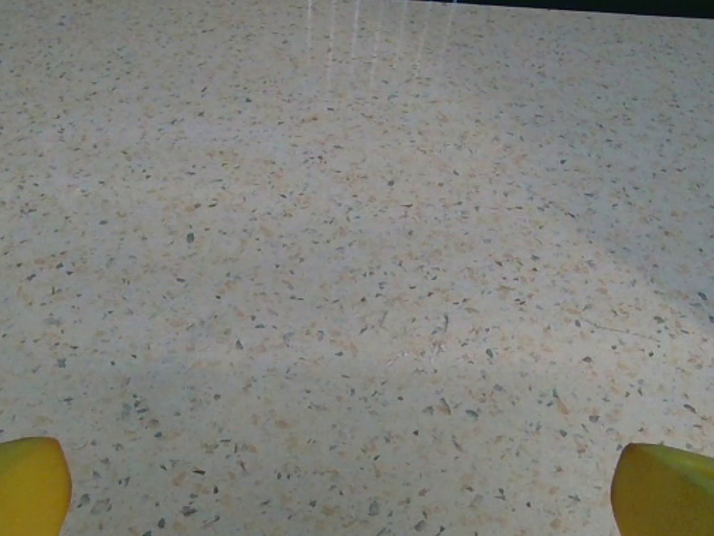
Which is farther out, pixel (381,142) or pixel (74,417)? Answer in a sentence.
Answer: In terms of distance to the camera, between pixel (381,142) and pixel (74,417) the larger belongs to pixel (381,142).
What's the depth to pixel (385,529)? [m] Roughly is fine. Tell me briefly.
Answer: The camera is separated from pixel (385,529) by 0.16m.
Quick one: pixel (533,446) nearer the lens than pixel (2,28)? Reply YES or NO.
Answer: YES
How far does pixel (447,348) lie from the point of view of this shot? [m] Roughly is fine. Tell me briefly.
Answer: Pixel (447,348) is at a depth of 0.20m.
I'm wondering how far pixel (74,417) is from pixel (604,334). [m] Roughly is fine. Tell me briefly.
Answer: As the crow flies, pixel (604,334) to pixel (74,417) is 0.19m.
